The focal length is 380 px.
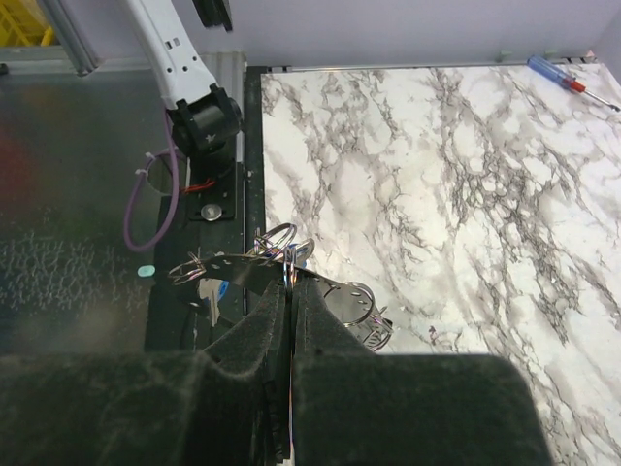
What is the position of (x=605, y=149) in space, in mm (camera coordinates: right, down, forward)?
(508, -149, 653)

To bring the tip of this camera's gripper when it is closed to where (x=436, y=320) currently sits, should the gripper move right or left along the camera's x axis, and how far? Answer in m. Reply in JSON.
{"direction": "right", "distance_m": 0.166}

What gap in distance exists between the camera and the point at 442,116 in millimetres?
681

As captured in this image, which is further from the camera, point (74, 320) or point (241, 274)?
point (74, 320)

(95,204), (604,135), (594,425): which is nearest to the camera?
(594,425)

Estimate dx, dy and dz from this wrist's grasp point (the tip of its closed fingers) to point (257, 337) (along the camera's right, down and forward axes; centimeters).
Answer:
(-0.7, 0.3, -6.4)

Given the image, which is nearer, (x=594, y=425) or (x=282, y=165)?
(x=594, y=425)

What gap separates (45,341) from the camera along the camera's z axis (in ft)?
1.54

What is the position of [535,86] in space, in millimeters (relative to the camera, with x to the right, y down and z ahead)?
(429, -288, 728)

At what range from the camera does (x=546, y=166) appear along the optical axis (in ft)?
2.07

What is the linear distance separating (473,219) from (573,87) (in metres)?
0.39

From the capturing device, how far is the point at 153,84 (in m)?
0.70

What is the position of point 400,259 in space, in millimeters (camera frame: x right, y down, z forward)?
(122, 34, 538)

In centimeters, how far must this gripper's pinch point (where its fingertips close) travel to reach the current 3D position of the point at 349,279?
37.8

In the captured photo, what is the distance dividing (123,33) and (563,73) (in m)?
0.84

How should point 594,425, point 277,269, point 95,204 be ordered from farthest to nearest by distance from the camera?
point 95,204, point 594,425, point 277,269

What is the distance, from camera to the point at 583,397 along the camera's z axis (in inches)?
17.85

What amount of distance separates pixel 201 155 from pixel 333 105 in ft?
0.91

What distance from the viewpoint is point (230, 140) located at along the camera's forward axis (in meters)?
0.56

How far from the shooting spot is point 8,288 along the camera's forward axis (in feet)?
1.65

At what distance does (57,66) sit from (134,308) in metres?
0.54

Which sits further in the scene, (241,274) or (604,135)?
(604,135)

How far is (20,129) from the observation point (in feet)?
2.10

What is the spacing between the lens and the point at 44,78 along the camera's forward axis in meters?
0.71

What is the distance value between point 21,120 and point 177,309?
0.47 m

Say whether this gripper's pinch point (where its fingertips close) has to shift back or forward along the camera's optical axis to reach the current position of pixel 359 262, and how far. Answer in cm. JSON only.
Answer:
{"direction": "forward", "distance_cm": 38.5}
